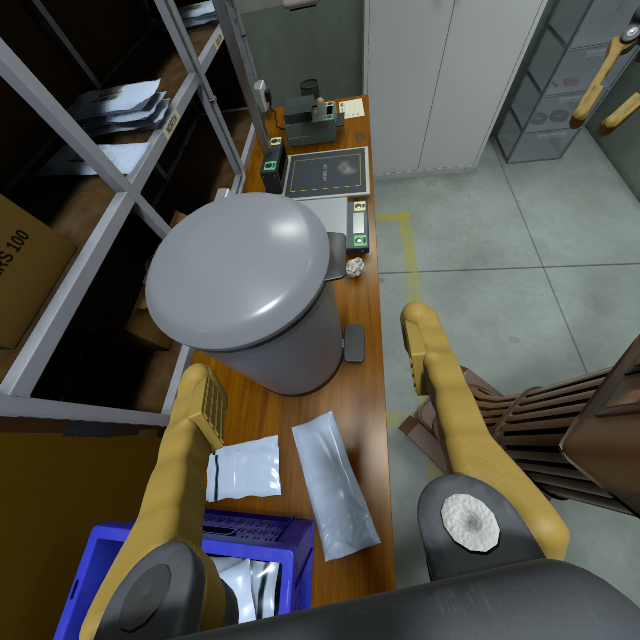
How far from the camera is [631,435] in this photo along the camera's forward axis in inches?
12.84

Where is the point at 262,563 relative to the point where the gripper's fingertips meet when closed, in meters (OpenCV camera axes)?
(-0.074, 0.318, 0.204)

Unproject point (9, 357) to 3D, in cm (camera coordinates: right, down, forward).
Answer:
(-43.7, 5.3, 34.5)

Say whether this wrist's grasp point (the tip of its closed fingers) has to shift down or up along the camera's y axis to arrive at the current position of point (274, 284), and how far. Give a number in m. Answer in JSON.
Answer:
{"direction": "up", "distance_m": 0.058}

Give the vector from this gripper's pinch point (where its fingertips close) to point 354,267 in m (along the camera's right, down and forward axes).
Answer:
(0.101, -0.164, 0.543)

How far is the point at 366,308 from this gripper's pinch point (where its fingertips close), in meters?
0.546

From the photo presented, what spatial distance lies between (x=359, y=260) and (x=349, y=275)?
0.163 feet

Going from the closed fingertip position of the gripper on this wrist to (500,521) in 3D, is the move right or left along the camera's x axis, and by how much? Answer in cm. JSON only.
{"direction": "right", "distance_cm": 3.8}

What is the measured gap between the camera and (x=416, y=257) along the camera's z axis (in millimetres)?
1725

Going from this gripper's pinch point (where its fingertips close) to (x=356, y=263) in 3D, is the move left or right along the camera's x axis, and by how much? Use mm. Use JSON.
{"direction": "right", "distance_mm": 108}

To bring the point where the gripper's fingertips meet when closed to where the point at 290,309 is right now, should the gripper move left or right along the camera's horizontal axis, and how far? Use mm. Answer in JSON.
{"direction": "left", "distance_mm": 26}

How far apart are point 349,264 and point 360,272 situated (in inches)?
1.53

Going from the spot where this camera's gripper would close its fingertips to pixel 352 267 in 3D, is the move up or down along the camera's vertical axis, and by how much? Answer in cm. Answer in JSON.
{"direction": "up", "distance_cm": 16.4}

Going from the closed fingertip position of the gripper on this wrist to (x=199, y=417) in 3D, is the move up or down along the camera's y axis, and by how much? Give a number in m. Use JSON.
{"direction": "down", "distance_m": 0.020}

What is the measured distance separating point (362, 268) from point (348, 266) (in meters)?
0.040

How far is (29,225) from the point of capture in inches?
14.35

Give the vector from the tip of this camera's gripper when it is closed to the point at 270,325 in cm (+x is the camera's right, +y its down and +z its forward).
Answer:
(-4.8, -1.3, 13.1)

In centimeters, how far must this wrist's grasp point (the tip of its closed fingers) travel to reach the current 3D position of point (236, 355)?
19.3

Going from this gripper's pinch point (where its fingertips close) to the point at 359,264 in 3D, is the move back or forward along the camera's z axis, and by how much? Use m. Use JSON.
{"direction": "forward", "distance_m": 0.547}

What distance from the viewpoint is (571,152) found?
1.948 m
